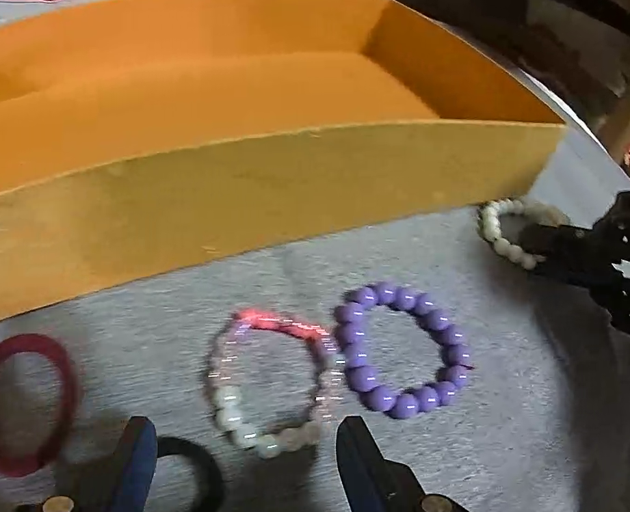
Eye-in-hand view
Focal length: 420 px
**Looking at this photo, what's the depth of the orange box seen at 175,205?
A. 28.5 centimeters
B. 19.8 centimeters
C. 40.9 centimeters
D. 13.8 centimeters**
D. 13.8 centimeters

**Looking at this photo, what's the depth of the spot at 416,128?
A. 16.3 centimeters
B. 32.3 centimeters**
A. 16.3 centimeters

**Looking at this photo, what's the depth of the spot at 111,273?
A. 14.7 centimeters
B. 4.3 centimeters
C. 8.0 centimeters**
A. 14.7 centimeters

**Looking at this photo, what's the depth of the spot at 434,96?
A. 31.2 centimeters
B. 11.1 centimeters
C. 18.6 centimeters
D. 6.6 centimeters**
A. 31.2 centimeters

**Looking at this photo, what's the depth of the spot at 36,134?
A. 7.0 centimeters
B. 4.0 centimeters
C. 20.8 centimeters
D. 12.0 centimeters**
C. 20.8 centimeters

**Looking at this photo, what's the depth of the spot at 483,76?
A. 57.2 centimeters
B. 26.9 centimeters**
B. 26.9 centimeters

